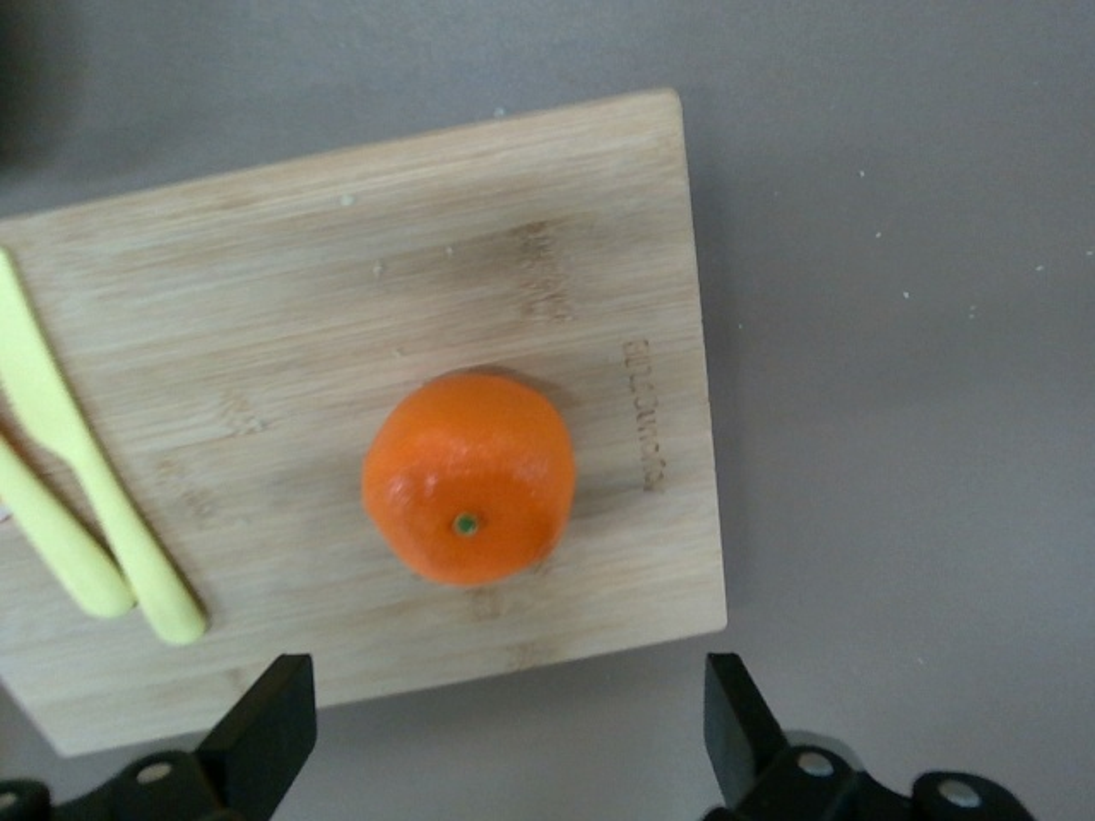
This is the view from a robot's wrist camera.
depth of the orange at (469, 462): 21 centimetres
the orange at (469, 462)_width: 7 centimetres
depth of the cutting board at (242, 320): 24 centimetres
